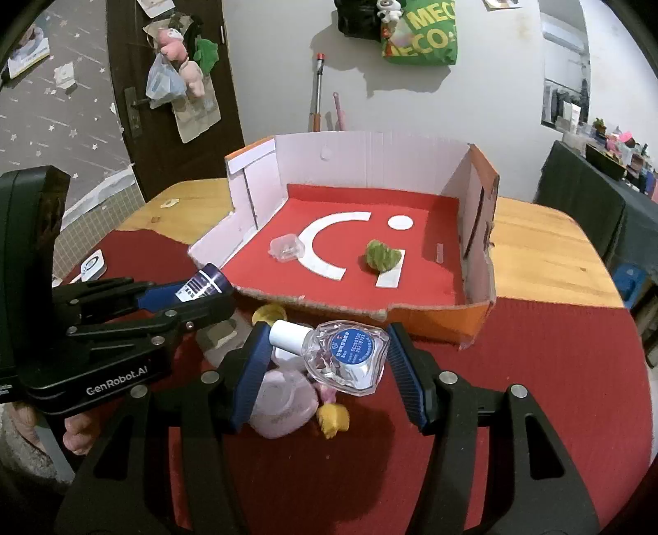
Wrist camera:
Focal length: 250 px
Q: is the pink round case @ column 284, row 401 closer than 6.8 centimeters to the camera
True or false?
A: false
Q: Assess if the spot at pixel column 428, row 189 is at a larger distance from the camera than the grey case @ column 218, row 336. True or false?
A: true
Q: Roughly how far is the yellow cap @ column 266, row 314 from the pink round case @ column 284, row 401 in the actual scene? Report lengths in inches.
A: 3.6 inches or so.
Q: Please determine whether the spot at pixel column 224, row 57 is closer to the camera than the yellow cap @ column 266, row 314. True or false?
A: false
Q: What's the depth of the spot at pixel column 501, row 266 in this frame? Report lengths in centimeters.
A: Its depth is about 24.7 centimeters.
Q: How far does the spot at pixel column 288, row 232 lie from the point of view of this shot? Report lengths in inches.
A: Its depth is about 12.9 inches.
